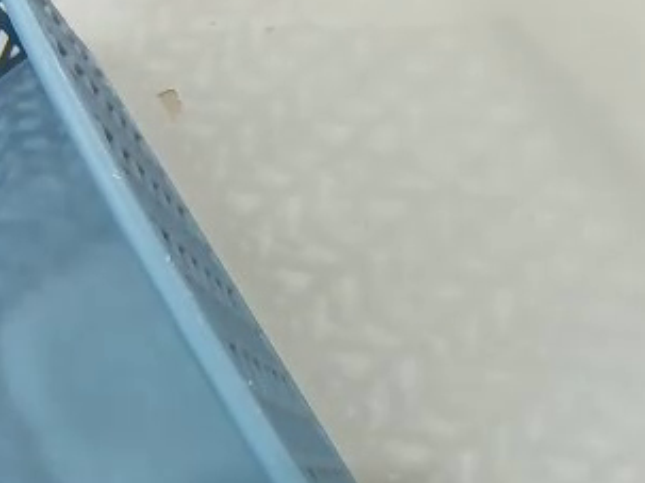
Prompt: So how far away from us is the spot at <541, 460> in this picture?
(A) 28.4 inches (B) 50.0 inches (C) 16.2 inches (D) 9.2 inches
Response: (D) 9.2 inches

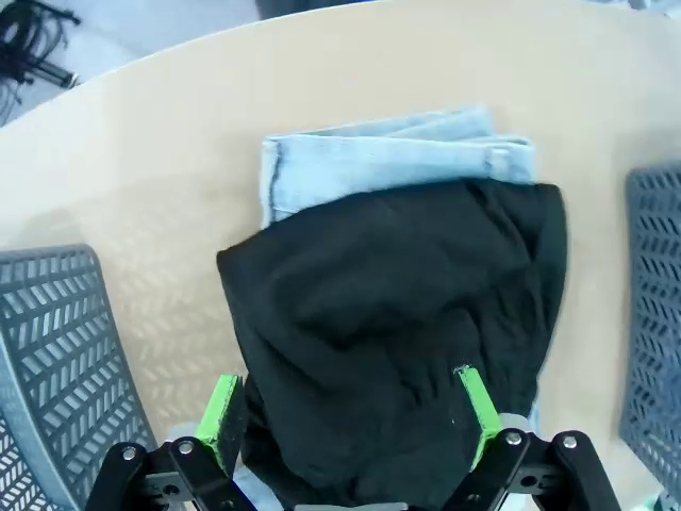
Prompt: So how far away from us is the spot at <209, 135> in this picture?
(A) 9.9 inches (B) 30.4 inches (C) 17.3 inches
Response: (A) 9.9 inches

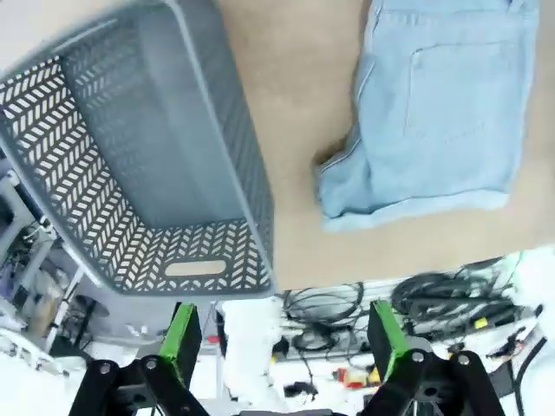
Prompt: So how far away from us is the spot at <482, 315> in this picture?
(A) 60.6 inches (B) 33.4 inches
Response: (B) 33.4 inches

